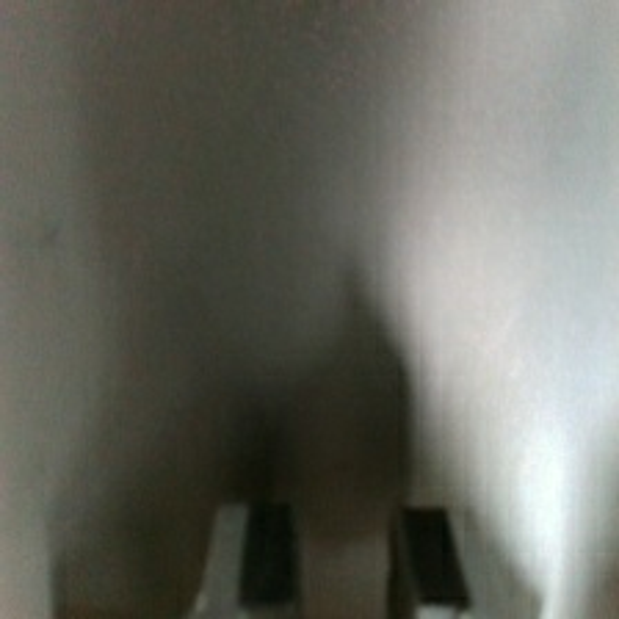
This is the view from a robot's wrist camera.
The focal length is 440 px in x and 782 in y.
How far back from the lens is point (x=117, y=435), in cm? Just the number.
Answer: 8.1
Checking: how far is point (x=117, y=344) from my camera right now, in cm? Just the number.
Answer: 7.7
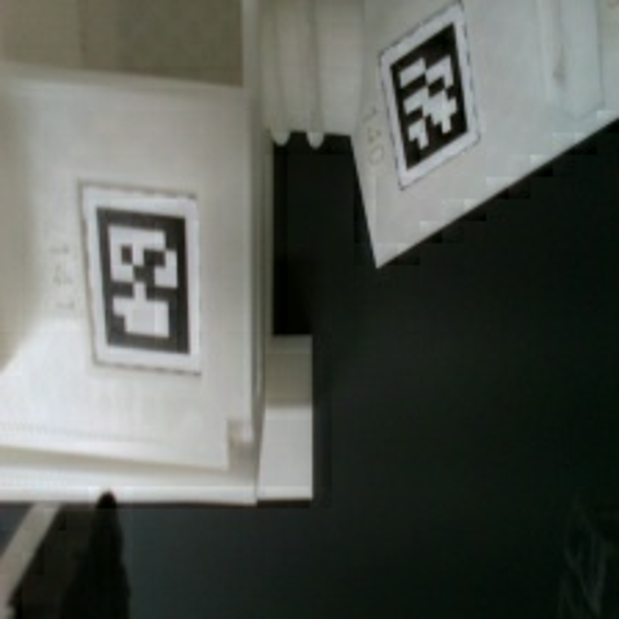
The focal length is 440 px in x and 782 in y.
How far back from the lens is point (x=531, y=288), in cm? Just the number.
Answer: 16.4
Checking: how far is point (x=255, y=250) from my camera right now, in cm? Just the number.
Answer: 10.2
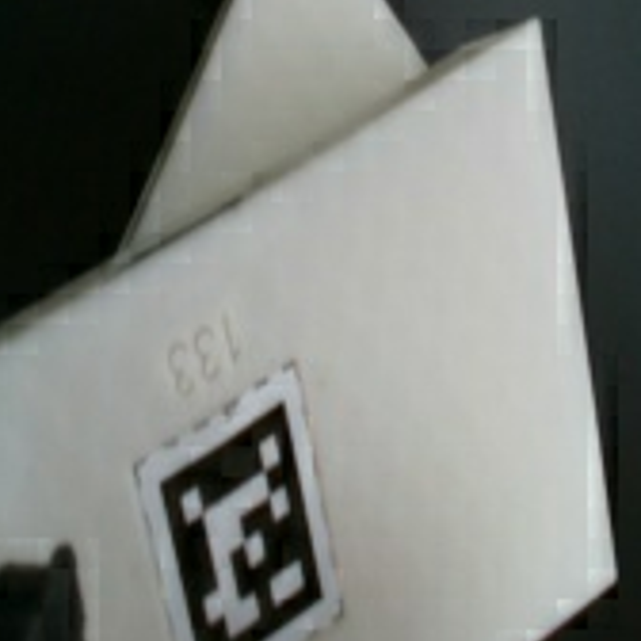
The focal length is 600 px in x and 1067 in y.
How far back from the lens is point (x=413, y=124), in cm? Just the number.
Answer: 9.2
Checking: how far is point (x=1, y=379) from my camera right now, in cm? Just the number.
Answer: 8.6
